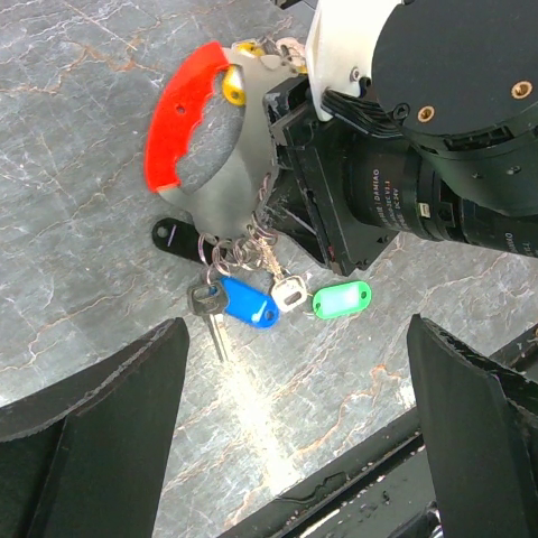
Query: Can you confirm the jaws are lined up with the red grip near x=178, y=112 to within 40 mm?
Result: nope
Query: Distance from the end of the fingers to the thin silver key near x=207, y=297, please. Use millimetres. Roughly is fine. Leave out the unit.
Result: 172
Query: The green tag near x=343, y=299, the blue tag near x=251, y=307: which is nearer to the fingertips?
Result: blue tag
